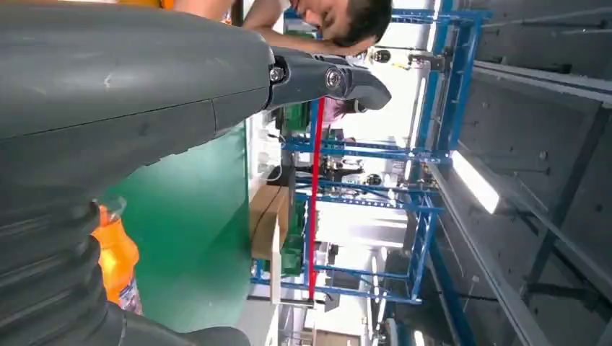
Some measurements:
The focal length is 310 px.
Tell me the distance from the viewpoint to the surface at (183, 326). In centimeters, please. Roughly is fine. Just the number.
72

